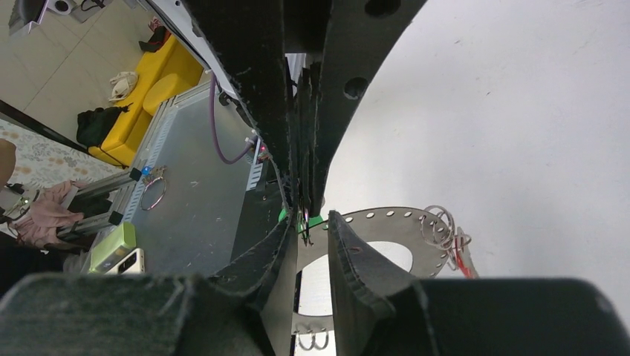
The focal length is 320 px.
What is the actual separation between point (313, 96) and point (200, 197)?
22.99 inches

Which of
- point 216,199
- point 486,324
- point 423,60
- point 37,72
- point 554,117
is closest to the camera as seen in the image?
point 486,324

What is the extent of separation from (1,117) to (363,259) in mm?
2776

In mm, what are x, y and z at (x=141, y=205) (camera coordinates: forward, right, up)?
(737, -402, -56)

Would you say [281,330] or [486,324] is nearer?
[486,324]

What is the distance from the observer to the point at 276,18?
7.8 centimetres

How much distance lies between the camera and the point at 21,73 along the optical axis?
2131 mm

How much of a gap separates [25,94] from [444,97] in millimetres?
2756

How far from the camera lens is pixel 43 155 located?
2097 millimetres

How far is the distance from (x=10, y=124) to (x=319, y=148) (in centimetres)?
267.7

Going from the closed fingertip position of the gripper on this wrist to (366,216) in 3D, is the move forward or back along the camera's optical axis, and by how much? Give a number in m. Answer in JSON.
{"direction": "forward", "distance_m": 0.024}

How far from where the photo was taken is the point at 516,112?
0.405 m

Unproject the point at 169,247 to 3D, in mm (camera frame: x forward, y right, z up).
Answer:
(605, -277, -126)

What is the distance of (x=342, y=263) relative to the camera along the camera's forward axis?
0.087m

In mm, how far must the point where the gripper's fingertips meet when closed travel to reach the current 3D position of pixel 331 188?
339

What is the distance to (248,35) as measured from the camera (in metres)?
0.082

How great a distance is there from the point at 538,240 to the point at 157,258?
60.2 centimetres

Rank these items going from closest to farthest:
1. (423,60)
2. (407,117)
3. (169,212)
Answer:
(407,117) < (423,60) < (169,212)

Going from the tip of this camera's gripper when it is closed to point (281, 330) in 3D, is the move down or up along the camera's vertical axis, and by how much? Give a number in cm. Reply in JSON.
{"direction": "down", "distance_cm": 2.1}

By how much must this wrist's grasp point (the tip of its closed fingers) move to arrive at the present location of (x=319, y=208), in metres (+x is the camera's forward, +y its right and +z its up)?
(0.005, 0.003, 0.005)

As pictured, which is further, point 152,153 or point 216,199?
point 152,153

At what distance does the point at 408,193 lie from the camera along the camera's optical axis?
0.420m

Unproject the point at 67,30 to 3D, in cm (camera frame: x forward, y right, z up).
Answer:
(243.6, -190.0, 115.9)

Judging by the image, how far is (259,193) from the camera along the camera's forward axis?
55.8 cm

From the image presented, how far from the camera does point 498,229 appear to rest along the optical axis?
343mm

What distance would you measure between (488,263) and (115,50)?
3.337 m

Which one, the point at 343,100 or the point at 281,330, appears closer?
the point at 281,330
